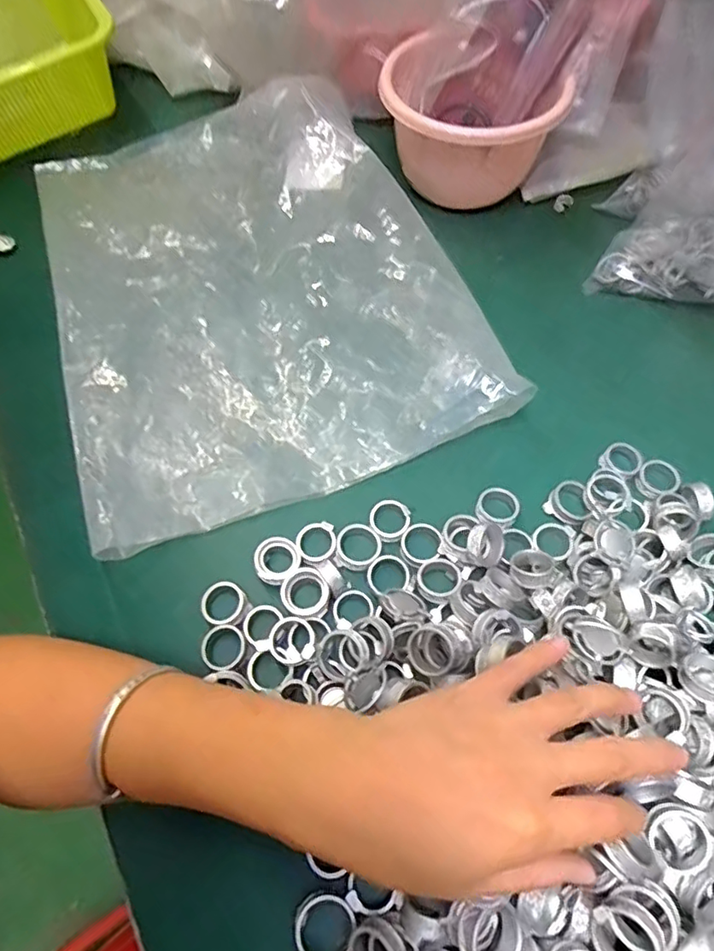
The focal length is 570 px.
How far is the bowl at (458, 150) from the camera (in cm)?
47.0
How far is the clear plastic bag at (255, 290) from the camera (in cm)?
43.4
